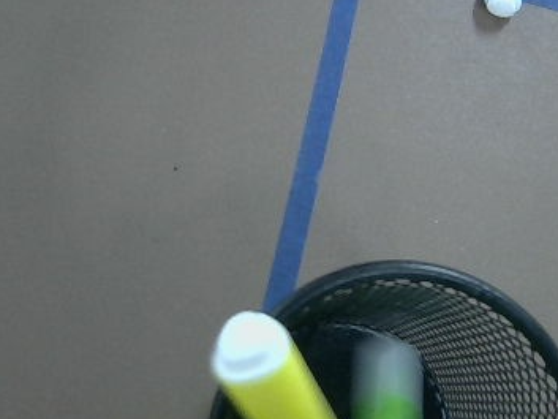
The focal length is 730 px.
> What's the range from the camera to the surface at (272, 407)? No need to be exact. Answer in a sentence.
It's roughly 16 cm from the lens.
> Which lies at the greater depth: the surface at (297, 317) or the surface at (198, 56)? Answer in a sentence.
My answer is the surface at (198, 56).
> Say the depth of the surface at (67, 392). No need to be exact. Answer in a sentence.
I'd say 25 cm.
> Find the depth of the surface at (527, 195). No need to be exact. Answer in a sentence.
It's roughly 29 cm from the lens.
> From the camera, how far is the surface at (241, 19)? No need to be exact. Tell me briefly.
29 cm, roughly.
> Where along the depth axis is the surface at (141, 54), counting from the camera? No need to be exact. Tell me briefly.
Around 29 cm.
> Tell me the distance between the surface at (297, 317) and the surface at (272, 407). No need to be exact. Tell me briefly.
Straight line: 3 cm.
